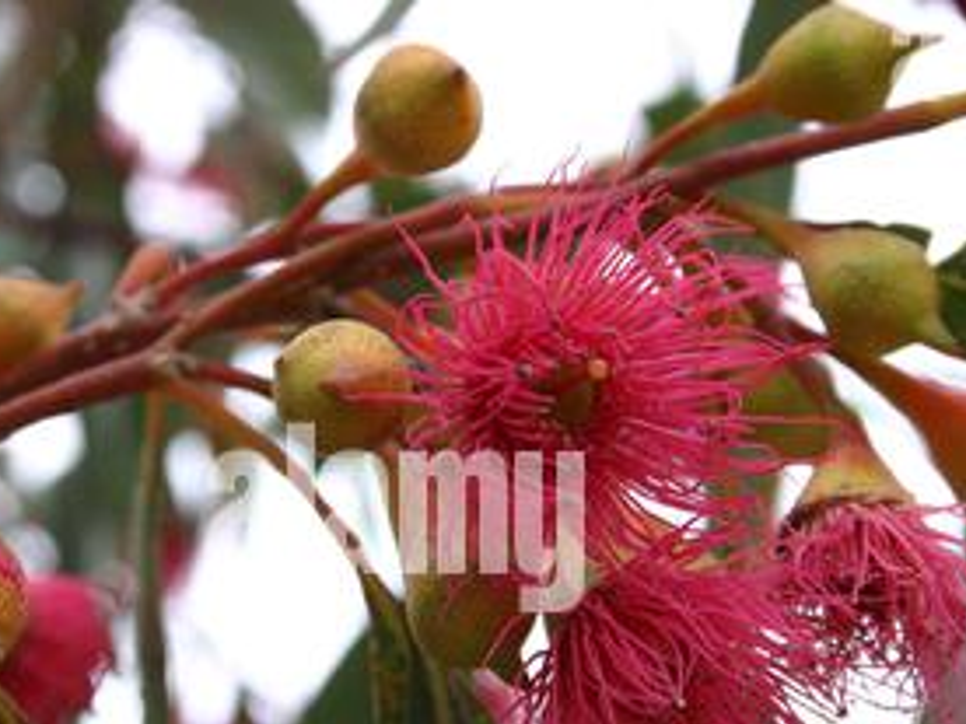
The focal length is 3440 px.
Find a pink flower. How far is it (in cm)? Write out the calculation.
Pixel: (600, 358)
Edges: (414, 302), (740, 396)
Span in pixels = √((740 − 414)² + (396 − 302)²) = 339 px
Actual span ≈ 3.1 cm
Depth = focal length × actual span / span in pixels = 3440 × 3.1 / 339 = 31.5 cm
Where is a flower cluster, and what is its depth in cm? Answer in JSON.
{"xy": [680, 536], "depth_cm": 31.7}
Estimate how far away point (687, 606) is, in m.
0.319
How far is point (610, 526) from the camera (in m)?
0.319
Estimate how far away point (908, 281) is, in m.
0.314
